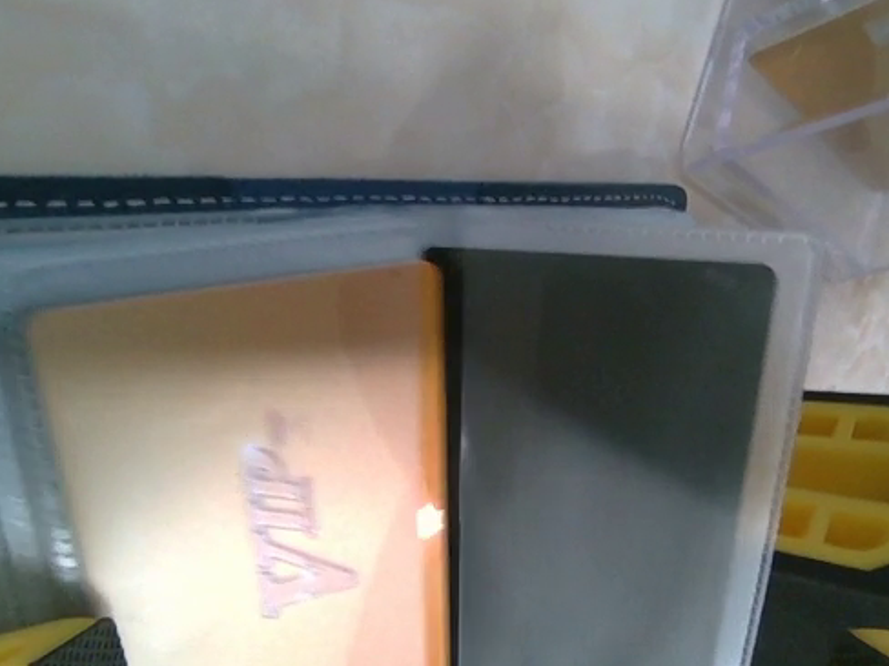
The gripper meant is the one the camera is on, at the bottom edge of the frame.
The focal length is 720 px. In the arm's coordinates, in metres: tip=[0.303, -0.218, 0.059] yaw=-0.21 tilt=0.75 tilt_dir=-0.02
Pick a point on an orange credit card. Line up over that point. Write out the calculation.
Orange credit card: at (245, 521)
Going straight down, the gripper lands at: (345, 566)
Offset right in the image: about -0.015 m
Offset up in the image: about 0.013 m
Image right, in the arm's axes = (cos(yaw), sin(yaw)) = (cos(-0.21), sin(-0.21)) = (0.978, -0.208)
Image up, in the arm's axes = (-sin(yaw), cos(yaw)) = (0.208, 0.978)
Move = offset right * image right + offset up * image up = -0.015 * (0.978, -0.208) + 0.013 * (0.208, 0.978) = (-0.012, 0.016) m
Goal = tip + move = (0.303, -0.218) + (-0.012, 0.016) = (0.291, -0.202) m
Distance to move = sqrt((-0.012)^2 + 0.016^2) = 0.02000 m
Already lined up (within 0.02 m)? 0.02000 >= 0.02, so no
